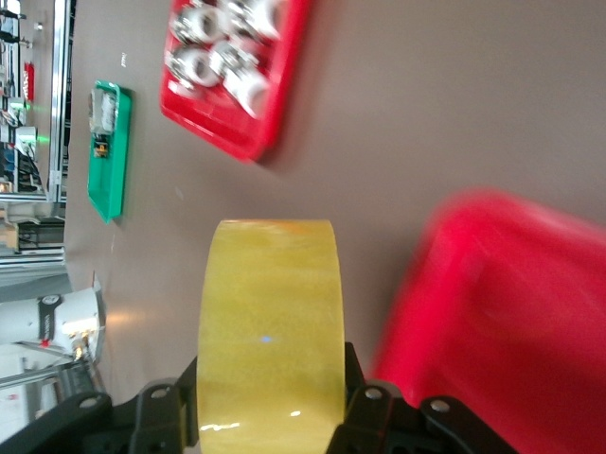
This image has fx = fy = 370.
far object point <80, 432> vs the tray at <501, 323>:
the tray at <501, 323>
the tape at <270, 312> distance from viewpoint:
0.13 m
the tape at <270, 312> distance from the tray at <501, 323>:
0.17 m
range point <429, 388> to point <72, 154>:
1.58 m
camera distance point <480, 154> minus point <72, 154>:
-1.18 m
